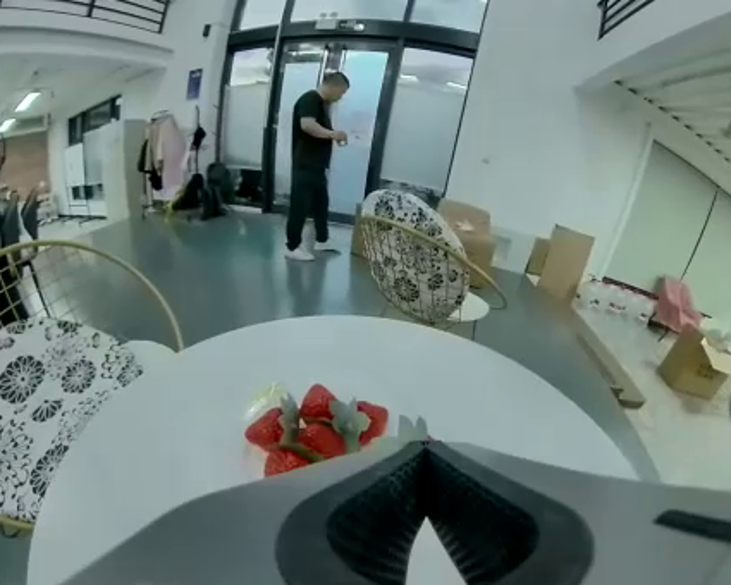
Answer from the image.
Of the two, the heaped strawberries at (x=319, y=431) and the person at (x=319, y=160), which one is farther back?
My answer is the person.

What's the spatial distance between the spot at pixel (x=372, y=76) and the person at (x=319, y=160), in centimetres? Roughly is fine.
Looks like 176 centimetres.

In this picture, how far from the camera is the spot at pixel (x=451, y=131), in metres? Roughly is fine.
Maybe 2.85 metres.

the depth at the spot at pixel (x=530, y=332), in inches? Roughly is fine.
Looks like 68 inches.

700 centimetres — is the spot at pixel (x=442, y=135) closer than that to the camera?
Yep.

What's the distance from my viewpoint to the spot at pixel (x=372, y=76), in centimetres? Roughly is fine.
Its depth is about 282 centimetres.

